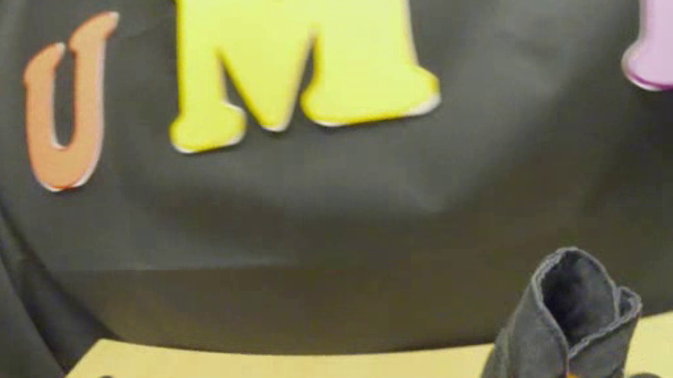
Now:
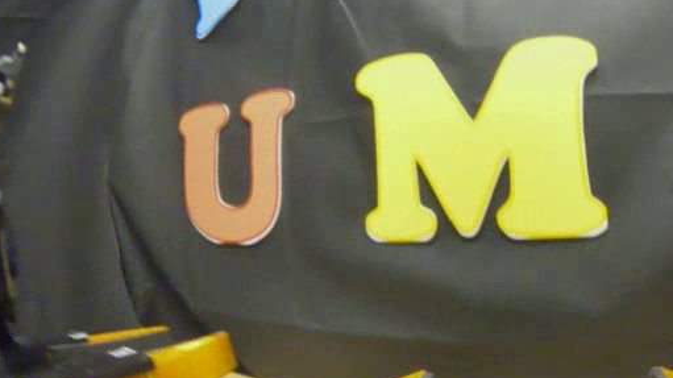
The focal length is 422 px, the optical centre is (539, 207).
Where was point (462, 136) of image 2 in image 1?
[267, 16]
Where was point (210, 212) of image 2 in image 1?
[46, 159]
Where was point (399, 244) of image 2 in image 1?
[207, 152]
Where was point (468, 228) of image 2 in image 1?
[275, 121]
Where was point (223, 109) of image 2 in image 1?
[58, 48]
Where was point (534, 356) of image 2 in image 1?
[372, 275]
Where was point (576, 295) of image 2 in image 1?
[406, 193]
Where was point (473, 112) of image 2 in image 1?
out of view
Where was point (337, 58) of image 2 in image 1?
out of view
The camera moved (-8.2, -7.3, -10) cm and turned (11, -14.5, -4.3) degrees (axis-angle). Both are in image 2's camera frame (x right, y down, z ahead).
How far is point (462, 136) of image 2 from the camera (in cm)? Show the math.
In image 1: (267, 16)
Lens distortion: too large to triangulate
Estimated depth ~ 56.9 cm
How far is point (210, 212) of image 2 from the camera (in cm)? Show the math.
In image 1: (46, 159)
Lens distortion: too large to triangulate
Estimated depth ~ 61.8 cm
